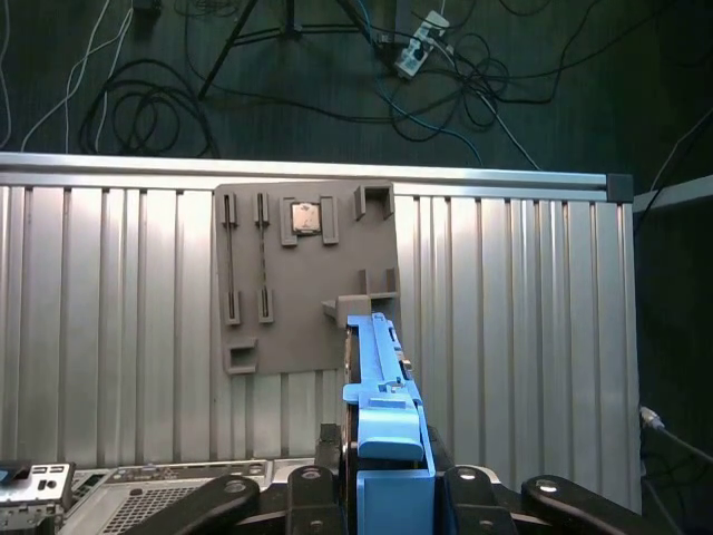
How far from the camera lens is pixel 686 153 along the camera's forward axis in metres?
1.597

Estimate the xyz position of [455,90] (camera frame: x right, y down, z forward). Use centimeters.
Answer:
(33.0, -61.4, 147.2)

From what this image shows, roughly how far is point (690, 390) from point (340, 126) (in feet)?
5.049

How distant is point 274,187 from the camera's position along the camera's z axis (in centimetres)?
50.6

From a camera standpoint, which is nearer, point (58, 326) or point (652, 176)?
point (58, 326)

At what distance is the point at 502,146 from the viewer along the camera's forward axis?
149.0 centimetres

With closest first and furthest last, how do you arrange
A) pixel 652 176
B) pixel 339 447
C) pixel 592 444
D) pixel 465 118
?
pixel 339 447, pixel 592 444, pixel 465 118, pixel 652 176

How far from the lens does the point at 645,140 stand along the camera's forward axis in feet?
5.168

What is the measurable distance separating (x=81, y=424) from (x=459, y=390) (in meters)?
0.431

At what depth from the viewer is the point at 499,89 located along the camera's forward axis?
1.496 metres

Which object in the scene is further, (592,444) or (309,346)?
(592,444)

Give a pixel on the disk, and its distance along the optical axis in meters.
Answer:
(379, 367), 0.153 meters

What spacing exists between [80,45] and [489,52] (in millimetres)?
1296

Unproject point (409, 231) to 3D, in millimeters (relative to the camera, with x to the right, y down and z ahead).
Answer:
(65, -52, 542)

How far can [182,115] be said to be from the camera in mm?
1333

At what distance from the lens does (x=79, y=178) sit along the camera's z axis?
48.7 cm

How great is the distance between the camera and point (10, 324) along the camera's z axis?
0.470 m

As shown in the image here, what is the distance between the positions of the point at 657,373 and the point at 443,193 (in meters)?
1.455
